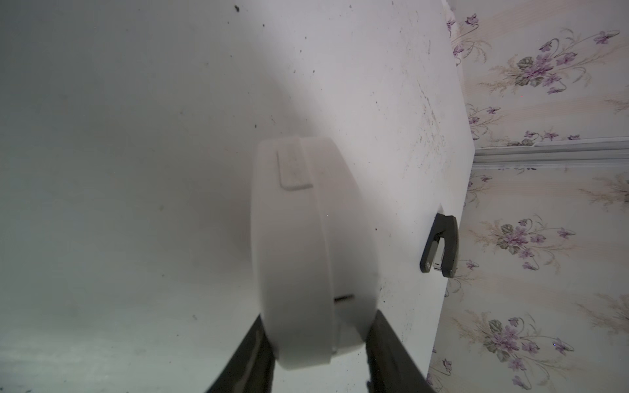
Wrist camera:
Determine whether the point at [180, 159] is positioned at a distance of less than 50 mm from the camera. No.
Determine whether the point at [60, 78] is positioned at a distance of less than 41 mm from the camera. No.
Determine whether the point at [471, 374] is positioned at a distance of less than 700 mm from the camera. Yes.
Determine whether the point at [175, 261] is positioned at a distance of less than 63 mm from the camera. No.
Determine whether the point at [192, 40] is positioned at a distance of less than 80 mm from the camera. No.
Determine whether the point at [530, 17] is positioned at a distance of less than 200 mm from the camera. No.
